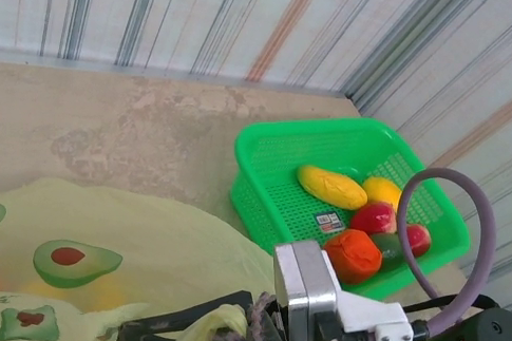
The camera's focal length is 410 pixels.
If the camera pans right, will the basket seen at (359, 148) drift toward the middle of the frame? yes
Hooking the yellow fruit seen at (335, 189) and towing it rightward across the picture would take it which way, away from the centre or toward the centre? away from the centre
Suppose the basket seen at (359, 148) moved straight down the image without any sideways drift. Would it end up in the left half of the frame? no
